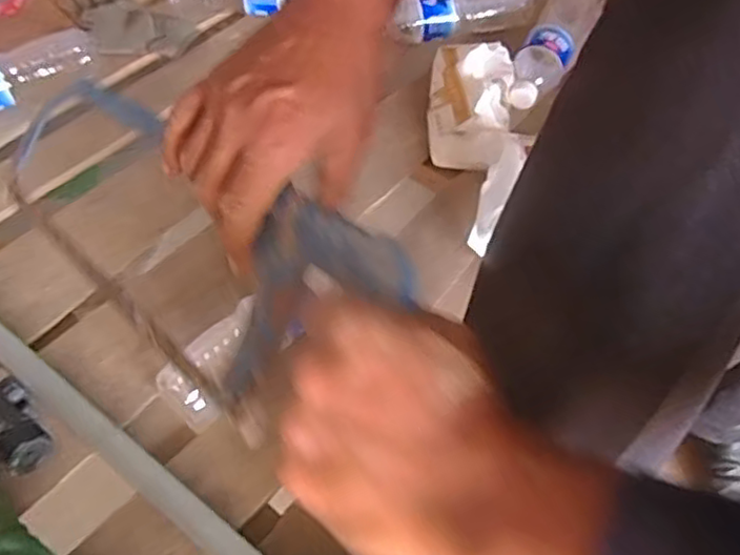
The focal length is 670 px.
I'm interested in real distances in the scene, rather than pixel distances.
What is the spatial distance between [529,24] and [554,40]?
110 mm

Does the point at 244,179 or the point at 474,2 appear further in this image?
the point at 474,2

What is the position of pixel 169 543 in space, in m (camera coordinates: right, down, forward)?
(-0.164, 0.217, 0.543)

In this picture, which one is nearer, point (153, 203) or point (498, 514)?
point (498, 514)

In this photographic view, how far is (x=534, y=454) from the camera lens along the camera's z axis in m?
0.24

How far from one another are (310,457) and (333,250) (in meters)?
0.10

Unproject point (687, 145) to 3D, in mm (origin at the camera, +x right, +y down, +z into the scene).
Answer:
(102, -42, 218)

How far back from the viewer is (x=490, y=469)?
24.6 cm

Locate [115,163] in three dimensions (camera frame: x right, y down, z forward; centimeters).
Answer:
(-32.2, -14.4, 83.7)

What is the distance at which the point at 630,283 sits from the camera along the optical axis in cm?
25.7

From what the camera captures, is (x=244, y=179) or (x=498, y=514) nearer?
(x=498, y=514)

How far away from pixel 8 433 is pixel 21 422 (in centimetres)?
1.3

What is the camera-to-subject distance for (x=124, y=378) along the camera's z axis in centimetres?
63.3

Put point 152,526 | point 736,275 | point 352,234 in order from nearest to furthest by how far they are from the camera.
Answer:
1. point 736,275
2. point 352,234
3. point 152,526

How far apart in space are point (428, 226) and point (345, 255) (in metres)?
0.44

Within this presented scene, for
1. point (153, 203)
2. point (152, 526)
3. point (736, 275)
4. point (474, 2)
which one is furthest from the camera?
point (474, 2)

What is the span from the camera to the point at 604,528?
22.3 centimetres

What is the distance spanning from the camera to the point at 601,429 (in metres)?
0.30

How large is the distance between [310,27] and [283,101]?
0.144ft

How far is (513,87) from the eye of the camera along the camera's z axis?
0.85 m

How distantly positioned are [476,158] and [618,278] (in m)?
0.55

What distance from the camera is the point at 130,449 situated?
1.837 feet

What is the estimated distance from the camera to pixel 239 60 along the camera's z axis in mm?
358
